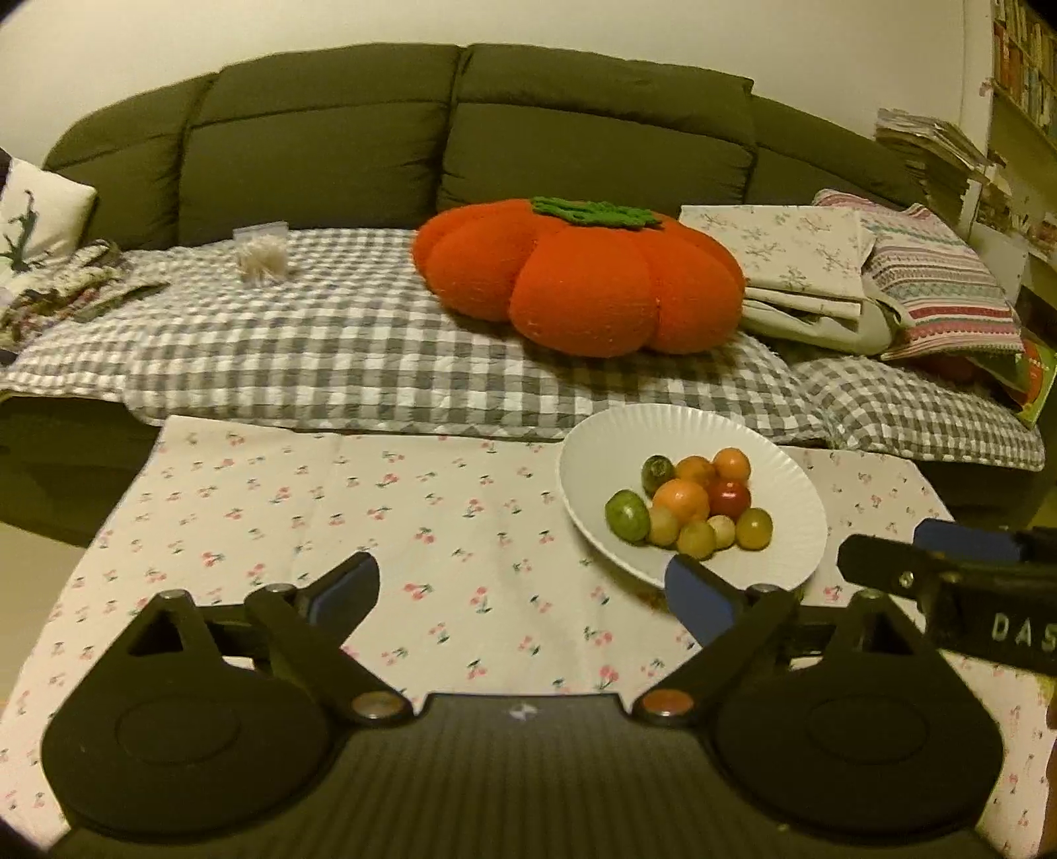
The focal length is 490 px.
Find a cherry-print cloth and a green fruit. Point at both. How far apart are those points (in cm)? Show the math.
Cherry-print cloth: pixel (497, 598), depth ≈ 29.6 cm
Green fruit: pixel (625, 511), depth ≈ 31.1 cm
Gap across the image ≈ 9.8 cm
Depth gap = 31.1 - 29.6 = 1.5 cm
Total distance = sqrt(gap across the image^2 + depth gap^2) = sqrt(9.8^2 + 1.5^2) = 9.9 cm
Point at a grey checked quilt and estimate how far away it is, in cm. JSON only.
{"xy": [350, 347], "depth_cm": 42.4}
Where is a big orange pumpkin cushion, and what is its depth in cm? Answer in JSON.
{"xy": [581, 287], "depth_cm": 39.1}
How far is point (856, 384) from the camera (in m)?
0.510
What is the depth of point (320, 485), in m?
0.365
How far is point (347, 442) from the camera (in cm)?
40.8
